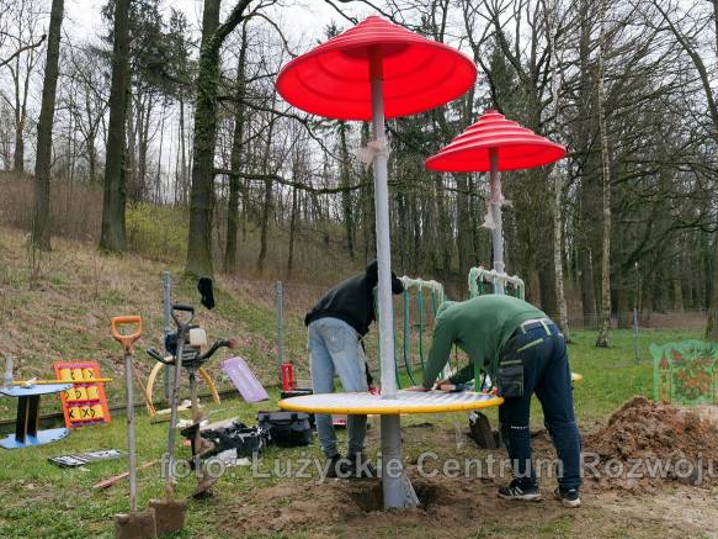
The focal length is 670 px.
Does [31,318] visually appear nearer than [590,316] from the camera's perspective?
Yes

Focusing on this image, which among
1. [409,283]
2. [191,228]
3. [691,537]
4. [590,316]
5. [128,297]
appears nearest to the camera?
[691,537]

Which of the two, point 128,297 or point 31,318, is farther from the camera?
point 128,297

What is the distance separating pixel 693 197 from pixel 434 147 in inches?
312

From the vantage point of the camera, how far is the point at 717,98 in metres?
18.0

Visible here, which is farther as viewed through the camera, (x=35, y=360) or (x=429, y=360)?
(x=35, y=360)

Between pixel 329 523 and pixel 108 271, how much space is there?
446 inches

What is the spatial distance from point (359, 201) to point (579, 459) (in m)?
20.0

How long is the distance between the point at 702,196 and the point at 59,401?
63.2 ft

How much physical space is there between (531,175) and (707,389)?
11.2m

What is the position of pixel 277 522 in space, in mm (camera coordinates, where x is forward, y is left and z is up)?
(3896, 478, -1483)

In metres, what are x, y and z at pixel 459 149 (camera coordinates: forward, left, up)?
(6.40, -0.96, 1.13)

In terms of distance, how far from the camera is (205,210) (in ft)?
52.7

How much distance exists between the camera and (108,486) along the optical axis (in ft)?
15.7

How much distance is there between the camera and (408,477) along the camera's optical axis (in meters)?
4.65

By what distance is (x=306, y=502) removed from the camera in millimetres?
4246

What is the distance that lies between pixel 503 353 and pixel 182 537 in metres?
2.21

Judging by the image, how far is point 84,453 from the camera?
603 cm

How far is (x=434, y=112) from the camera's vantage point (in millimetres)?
23667

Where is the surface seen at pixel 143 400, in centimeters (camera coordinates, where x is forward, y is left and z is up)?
(904, 297, -180)

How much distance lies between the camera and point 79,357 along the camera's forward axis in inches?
383

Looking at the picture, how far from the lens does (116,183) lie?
16.3 metres

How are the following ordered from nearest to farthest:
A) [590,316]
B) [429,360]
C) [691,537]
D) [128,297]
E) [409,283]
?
1. [691,537]
2. [429,360]
3. [409,283]
4. [128,297]
5. [590,316]
